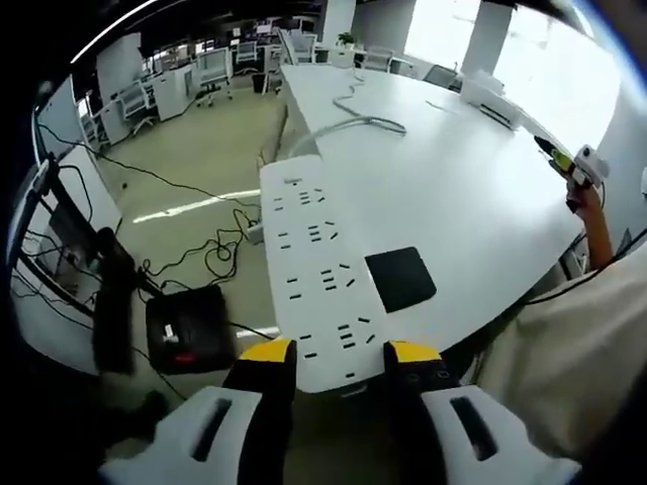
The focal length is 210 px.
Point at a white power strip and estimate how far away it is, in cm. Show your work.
Pixel: (315, 278)
Endpoints: (271, 287), (362, 256)
Size in the image = sqrt((362 - 271)^2 + (287 - 256)^2) = 96 px
Actual size: about 7.1 cm
Depth = focal length * actual size / size in the image = 210 * 7.1 / 96 = 15.5 cm
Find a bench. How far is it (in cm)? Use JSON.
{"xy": [475, 202], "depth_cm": 25.0}
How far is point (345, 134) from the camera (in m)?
0.302
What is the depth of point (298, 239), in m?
0.166
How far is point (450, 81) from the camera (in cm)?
192.0
